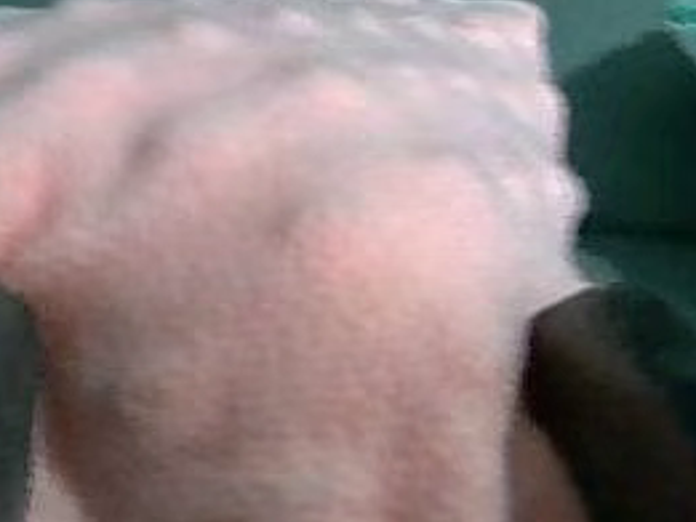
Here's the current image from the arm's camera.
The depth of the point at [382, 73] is one hundred twenty-four millimetres.
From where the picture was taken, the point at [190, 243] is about ninety-six millimetres away.
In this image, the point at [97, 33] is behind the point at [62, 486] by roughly thirty-nine millimetres.
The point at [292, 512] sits eighty-five millimetres from the camera.
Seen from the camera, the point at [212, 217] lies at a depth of ninety-seven millimetres.
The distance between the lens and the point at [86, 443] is ninety-five millimetres.
